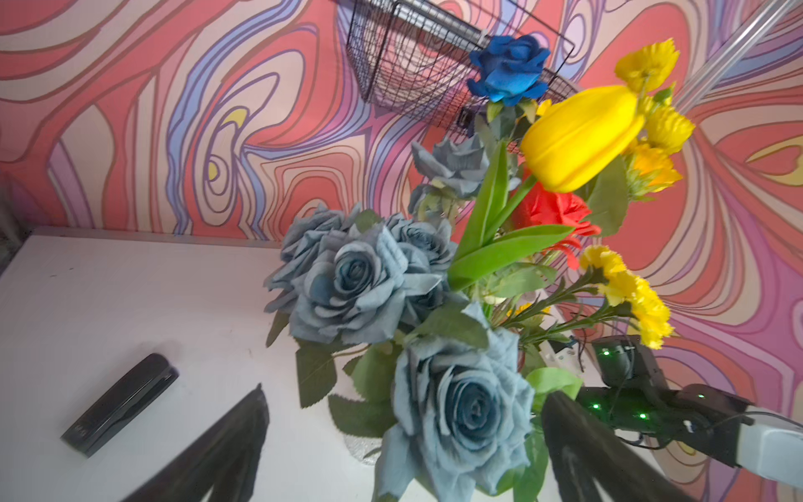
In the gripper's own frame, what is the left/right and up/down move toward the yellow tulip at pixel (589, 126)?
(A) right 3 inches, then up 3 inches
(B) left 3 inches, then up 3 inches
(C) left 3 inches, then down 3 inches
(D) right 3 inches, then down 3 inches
A
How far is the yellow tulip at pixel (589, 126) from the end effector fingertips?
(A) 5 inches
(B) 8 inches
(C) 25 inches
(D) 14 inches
A
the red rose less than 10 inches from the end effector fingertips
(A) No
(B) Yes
B
